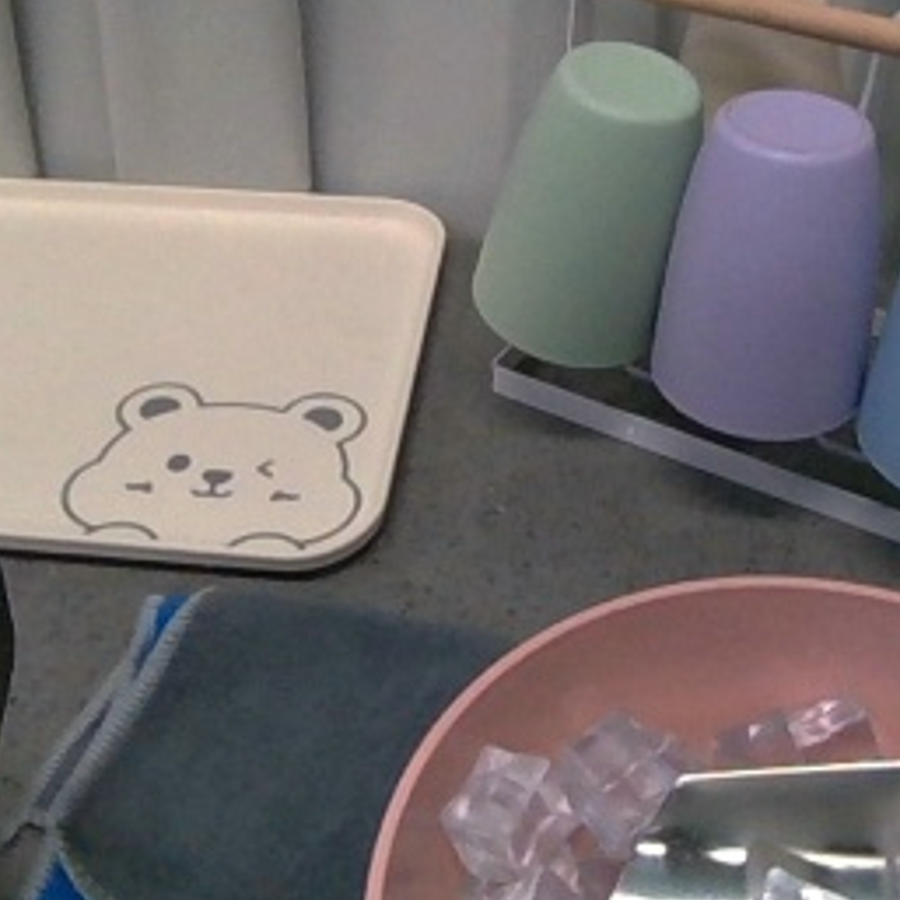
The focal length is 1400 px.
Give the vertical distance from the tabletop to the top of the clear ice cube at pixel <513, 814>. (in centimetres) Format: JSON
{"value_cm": 8.4}

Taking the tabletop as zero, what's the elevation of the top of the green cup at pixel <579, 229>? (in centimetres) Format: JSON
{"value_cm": 16.3}

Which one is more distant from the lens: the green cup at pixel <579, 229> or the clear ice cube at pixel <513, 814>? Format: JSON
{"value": "green cup"}

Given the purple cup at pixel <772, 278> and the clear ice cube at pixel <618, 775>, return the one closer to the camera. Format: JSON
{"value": "clear ice cube"}

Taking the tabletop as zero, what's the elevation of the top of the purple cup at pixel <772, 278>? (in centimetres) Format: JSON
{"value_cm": 16.1}

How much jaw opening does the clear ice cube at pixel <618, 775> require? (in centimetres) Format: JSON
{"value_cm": 2.9}

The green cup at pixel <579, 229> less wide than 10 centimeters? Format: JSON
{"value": true}

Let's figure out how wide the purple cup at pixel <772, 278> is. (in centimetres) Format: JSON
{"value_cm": 7.0}

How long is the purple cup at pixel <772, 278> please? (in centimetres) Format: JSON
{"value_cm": 12.1}

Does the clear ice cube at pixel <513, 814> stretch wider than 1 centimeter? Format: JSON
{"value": true}

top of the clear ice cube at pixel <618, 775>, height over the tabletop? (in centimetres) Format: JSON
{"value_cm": 8.5}

